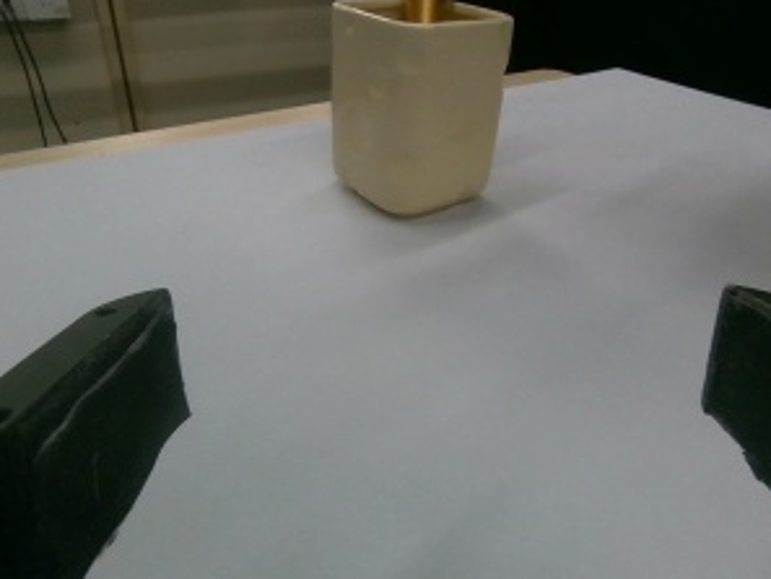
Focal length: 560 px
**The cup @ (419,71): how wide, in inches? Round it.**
~4 inches

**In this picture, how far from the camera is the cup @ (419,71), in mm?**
~278 millimeters

